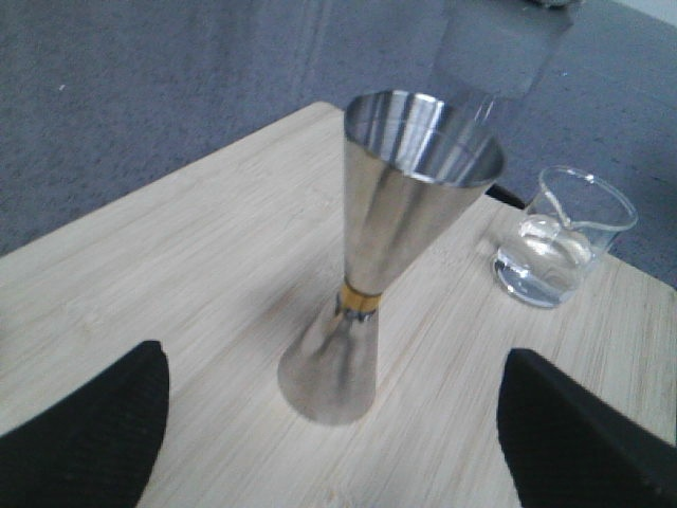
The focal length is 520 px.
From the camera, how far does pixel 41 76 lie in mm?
355

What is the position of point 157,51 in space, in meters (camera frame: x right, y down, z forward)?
(-0.149, -0.148, 0.430)

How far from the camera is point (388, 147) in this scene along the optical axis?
16.3 cm

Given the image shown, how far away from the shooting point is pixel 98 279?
219 millimetres

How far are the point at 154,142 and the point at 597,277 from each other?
0.949 ft

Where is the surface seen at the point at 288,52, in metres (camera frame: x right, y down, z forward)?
(-0.049, -0.174, 0.504)

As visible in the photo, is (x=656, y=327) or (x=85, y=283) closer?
(x=85, y=283)

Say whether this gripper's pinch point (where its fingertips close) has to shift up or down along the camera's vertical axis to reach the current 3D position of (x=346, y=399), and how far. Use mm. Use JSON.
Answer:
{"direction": "down", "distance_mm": 30}

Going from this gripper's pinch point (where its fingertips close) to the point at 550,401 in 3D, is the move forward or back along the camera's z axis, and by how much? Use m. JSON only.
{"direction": "back", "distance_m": 0.021}

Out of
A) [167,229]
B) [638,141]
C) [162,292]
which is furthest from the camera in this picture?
[638,141]

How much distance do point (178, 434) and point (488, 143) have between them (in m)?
0.139

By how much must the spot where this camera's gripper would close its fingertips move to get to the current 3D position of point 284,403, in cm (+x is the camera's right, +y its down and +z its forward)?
(-2.0, 3.2, 8.2)

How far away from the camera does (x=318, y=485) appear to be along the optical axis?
180 millimetres

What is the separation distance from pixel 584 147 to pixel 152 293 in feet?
1.481

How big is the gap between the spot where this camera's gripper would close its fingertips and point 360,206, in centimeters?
5.1

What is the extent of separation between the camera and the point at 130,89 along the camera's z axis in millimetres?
374

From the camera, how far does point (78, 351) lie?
19.2cm

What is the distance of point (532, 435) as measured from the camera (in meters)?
0.102

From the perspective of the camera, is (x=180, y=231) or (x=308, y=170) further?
(x=308, y=170)

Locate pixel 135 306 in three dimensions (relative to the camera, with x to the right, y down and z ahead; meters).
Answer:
(-0.083, 0.030, 0.215)

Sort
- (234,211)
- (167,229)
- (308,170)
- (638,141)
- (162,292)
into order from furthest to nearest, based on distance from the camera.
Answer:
(638,141) > (308,170) > (234,211) > (167,229) > (162,292)

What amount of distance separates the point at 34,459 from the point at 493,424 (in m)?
0.190

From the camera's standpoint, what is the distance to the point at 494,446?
0.698 feet

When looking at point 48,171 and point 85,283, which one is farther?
point 48,171

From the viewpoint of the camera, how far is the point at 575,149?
510mm

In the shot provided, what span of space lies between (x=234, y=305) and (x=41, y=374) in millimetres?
76

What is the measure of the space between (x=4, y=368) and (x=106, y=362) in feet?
0.104
